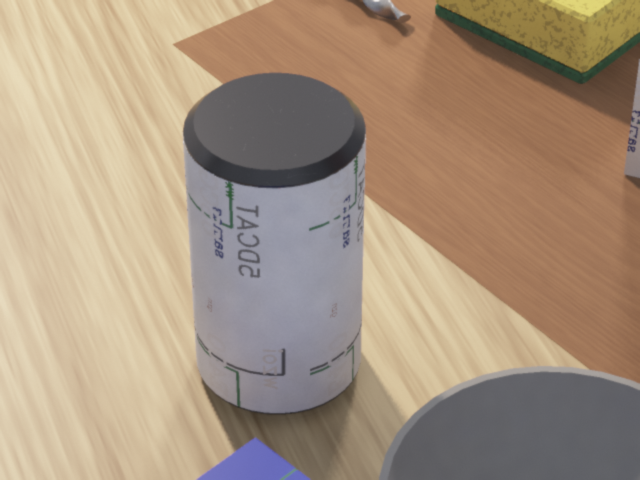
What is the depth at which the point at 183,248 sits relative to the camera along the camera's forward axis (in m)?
0.791

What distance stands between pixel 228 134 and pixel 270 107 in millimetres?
22

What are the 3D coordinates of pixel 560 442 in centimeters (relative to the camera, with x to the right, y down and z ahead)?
(9.0, 7.6, 68.6)

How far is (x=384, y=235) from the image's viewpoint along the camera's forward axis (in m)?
0.798

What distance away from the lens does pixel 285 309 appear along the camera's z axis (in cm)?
67.5

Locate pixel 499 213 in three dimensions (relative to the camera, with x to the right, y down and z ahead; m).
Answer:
(0.079, -0.012, 0.809)

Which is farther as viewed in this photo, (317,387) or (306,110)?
(317,387)

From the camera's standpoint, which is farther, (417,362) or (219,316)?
(417,362)

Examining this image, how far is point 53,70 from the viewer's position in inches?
35.08

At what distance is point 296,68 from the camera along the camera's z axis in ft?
2.927

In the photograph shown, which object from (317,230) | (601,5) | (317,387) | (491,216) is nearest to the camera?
(317,230)

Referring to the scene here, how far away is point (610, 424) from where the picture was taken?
68.2 cm

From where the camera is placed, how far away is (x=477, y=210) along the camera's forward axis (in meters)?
0.811

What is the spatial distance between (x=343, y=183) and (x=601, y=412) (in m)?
0.132

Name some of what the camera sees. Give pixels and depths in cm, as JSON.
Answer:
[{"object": "can", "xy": [276, 240], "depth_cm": 65.3}]

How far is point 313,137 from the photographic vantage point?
0.651 m

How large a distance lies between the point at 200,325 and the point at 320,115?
0.100 m

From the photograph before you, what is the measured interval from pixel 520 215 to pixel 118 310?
18.2cm
